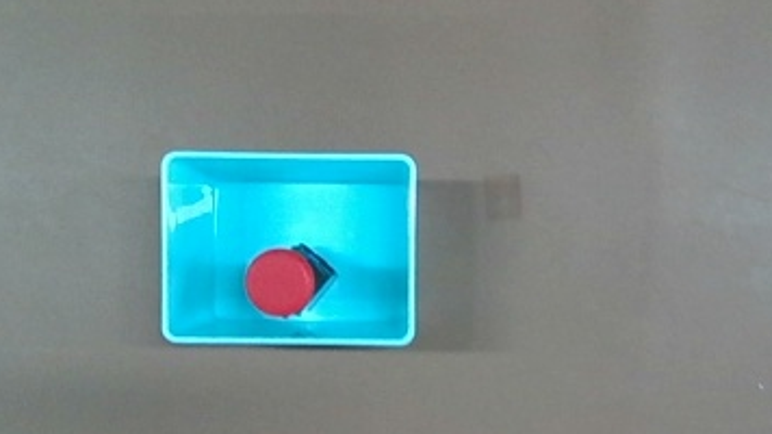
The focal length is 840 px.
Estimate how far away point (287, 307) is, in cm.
46.9
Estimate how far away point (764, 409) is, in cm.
55.5
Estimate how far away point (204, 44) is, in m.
0.54
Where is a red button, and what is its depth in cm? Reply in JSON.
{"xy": [282, 281], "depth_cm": 46.8}
